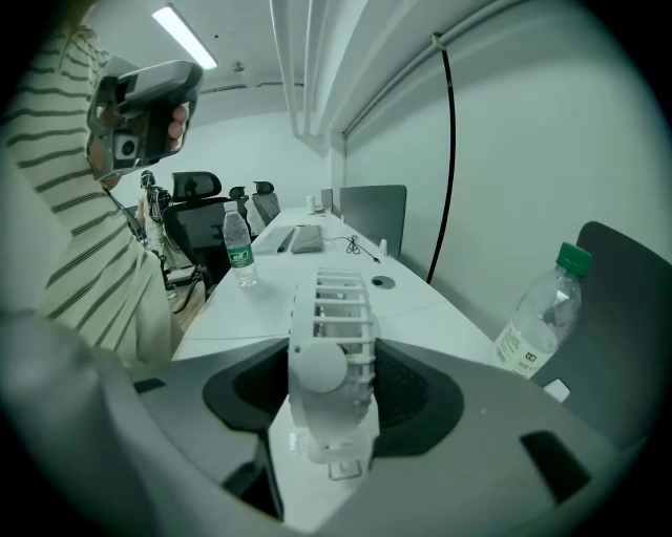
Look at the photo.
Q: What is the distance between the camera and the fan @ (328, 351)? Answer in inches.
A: It's roughly 2.7 in from the lens.
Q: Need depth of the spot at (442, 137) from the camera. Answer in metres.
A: Its depth is about 0.494 m.
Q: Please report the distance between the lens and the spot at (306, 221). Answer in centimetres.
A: It's about 121.0 cm away.
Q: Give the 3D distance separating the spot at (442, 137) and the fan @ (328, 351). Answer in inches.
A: Around 33.7 in, point to point.
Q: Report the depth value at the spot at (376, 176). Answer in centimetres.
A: 114.8 cm, roughly.
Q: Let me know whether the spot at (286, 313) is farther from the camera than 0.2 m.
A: Yes
